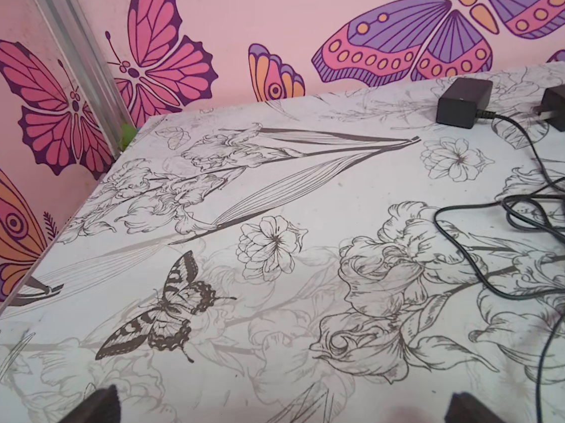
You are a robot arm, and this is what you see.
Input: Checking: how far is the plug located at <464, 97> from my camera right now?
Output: Looks like 316 mm.
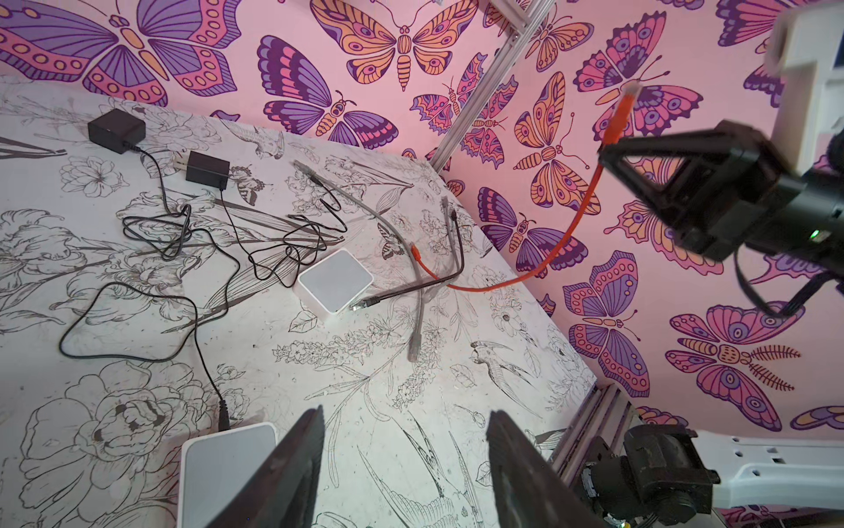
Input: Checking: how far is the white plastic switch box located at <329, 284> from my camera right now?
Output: Looks like 400 mm.
